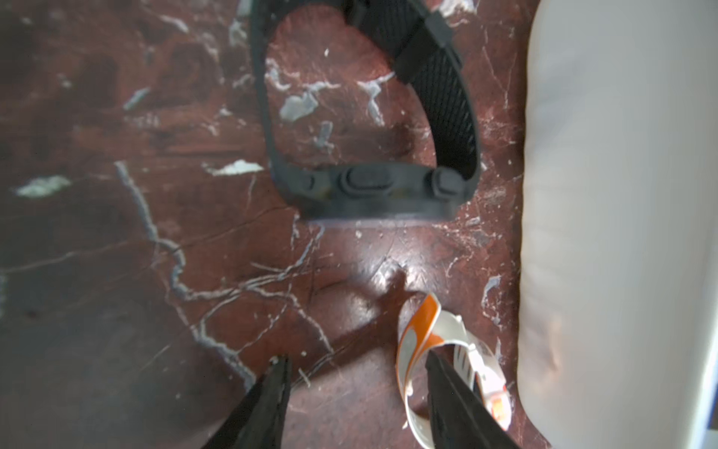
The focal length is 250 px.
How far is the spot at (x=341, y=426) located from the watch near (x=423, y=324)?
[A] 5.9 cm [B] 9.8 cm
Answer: A
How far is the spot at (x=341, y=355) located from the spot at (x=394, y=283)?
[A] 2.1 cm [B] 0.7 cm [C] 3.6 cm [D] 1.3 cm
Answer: C
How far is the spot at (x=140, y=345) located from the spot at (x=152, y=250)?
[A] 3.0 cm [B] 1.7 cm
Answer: A
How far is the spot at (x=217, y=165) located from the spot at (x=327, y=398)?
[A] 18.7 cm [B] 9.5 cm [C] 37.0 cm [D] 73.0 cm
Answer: B
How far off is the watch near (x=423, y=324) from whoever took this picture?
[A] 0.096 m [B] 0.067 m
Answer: A
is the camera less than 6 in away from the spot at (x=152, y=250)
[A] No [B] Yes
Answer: B
